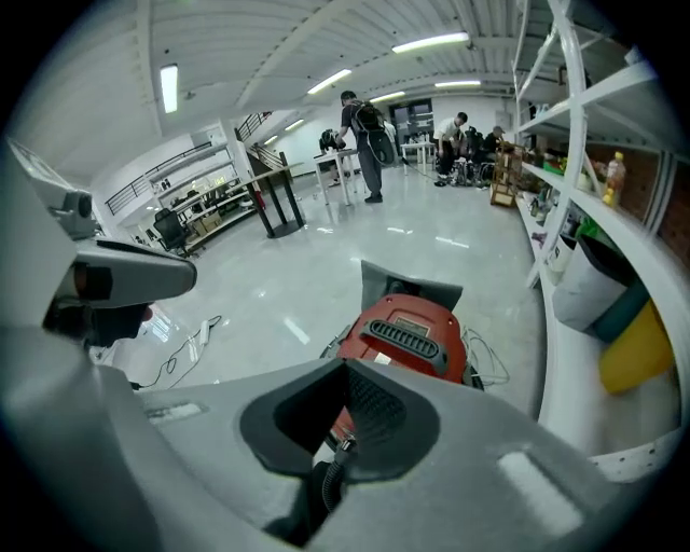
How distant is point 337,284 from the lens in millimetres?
1031

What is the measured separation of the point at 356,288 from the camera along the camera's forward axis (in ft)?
3.164

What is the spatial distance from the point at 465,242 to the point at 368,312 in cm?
124.2

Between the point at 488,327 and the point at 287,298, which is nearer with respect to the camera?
the point at 488,327

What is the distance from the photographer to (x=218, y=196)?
2.981 metres

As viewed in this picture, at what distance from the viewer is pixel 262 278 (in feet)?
4.161

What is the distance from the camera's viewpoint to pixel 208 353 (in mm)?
786

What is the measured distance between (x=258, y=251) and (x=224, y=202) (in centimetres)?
241.6

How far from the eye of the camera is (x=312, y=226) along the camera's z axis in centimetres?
191.1

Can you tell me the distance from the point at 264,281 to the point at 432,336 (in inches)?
50.09

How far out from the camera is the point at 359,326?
0.286 m

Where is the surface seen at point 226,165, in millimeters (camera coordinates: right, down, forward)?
(-2774, -2599, 2843)

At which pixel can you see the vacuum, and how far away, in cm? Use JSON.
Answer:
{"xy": [415, 335], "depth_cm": 21.1}

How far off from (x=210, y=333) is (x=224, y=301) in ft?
1.034

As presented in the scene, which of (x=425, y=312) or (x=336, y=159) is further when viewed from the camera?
(x=336, y=159)

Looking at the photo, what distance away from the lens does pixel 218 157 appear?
2.867m

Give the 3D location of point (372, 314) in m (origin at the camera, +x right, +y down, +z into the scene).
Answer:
(0.048, 0.068, 0.293)

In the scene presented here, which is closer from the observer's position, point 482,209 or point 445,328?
point 445,328
